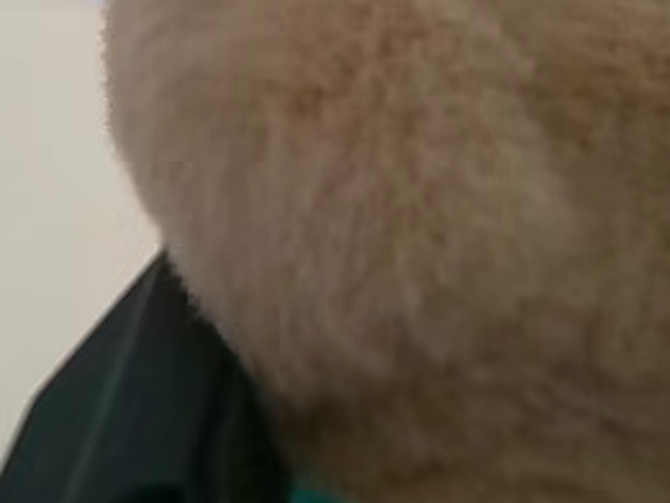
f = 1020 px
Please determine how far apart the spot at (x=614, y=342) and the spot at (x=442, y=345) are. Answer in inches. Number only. 0.4
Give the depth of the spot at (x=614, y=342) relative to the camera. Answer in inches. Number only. 2.4
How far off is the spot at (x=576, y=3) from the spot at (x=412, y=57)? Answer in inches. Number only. 0.4
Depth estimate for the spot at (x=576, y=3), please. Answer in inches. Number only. 2.4
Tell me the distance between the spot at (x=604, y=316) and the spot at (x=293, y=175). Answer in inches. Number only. 0.8
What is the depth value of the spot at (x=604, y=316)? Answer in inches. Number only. 2.4
